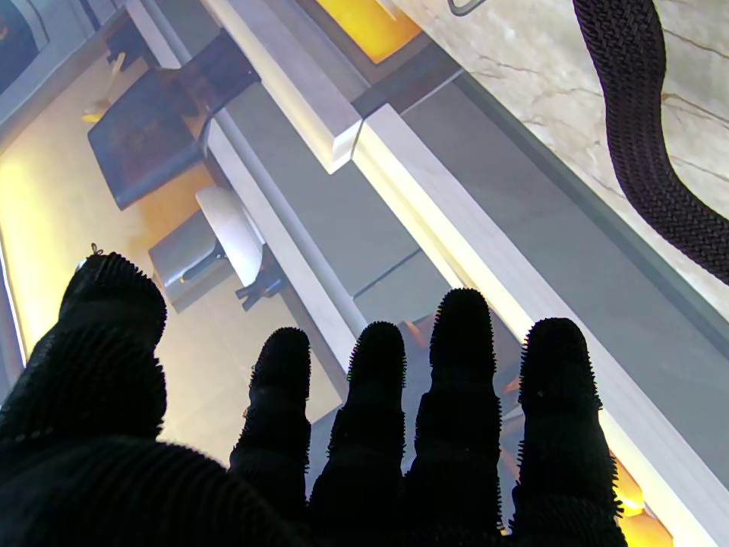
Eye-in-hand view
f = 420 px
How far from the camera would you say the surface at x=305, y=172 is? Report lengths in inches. It's about 18.7 in away.
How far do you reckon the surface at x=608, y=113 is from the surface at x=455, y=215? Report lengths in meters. That's roughly 0.199 m.
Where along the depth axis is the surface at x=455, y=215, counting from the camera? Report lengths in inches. It's roughly 16.4 in from the lens.
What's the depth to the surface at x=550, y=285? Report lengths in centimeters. Looks like 38.0 cm.
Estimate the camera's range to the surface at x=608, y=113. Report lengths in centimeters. Maybe 22.5 cm.
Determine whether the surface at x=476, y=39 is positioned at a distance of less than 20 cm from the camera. No
